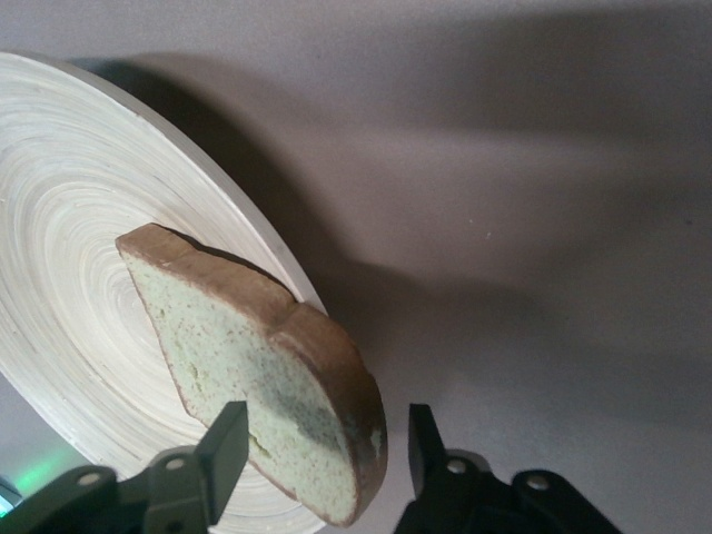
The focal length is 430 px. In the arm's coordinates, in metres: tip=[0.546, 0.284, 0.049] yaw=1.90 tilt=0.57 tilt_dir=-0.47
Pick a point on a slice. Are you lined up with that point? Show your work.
Slice: at (266, 377)
Spot straight below the gripper: (330, 425)
Gap right in the picture: about -0.022 m
Gap up in the picture: about 0.022 m
Picture right, in the arm's axes = (cos(yaw), sin(yaw)) = (cos(1.90), sin(1.90)) = (-0.323, 0.946)
Picture up, in the arm's axes = (-sin(yaw), cos(yaw)) = (-0.946, -0.323)
Move = gap right * picture right + gap up * picture up = -0.022 * (-0.323, 0.946) + 0.022 * (-0.946, -0.323) = (-0.014, -0.028) m
Target = tip + move = (0.546, 0.284) + (-0.014, -0.028) = (0.532, 0.256) m
Distance to move = sqrt((-0.014)^2 + (-0.028)^2) = 0.031 m
Lined up (within 0.02 m)? 0.031 >= 0.02, so no
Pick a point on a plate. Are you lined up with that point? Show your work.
Plate: at (67, 245)
Spot straight below the gripper: (330, 425)
Gap right in the picture: about -0.196 m
Gap up in the picture: about 0.023 m
Picture right, in the arm's axes = (cos(yaw), sin(yaw)) = (cos(1.90), sin(1.90)) = (-0.323, 0.946)
Picture up, in the arm's axes = (-sin(yaw), cos(yaw)) = (-0.946, -0.323)
Move = gap right * picture right + gap up * picture up = -0.196 * (-0.323, 0.946) + 0.023 * (-0.946, -0.323) = (0.042, -0.193) m
Target = tip + move = (0.546, 0.284) + (0.042, -0.193) = (0.588, 0.091) m
Distance to move = sqrt(0.042^2 + (-0.193)^2) = 0.198 m
Lined up (within 0.02 m)? 0.198 >= 0.02, so no
